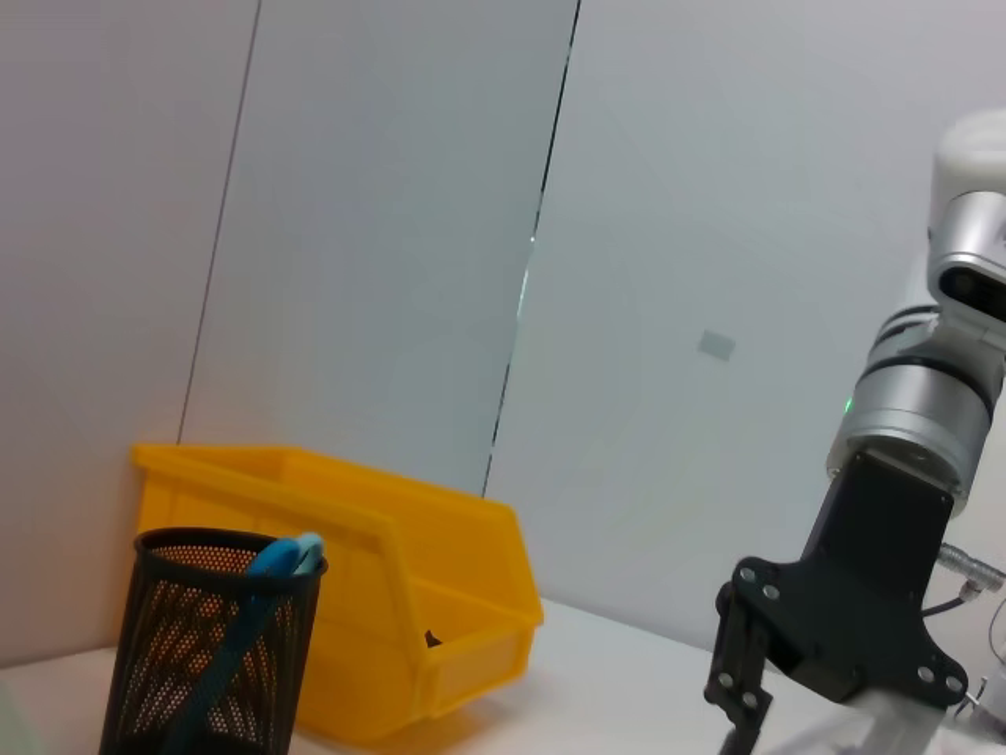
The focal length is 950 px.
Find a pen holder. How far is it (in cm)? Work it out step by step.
Location: (205, 653)
Endpoints: (121, 629), (305, 662)
Apparent size = sqrt((305 - 121)^2 + (662 - 629)^2) = 187 px
Actual size: about 7.7 cm
Distance = focal length * actual size / apparent size = 950 * 7.7 / 187 = 39.1 cm
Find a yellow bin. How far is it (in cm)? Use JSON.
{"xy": [409, 607], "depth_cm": 47.2}
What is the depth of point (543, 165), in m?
0.94
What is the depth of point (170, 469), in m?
0.55
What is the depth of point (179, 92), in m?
0.55
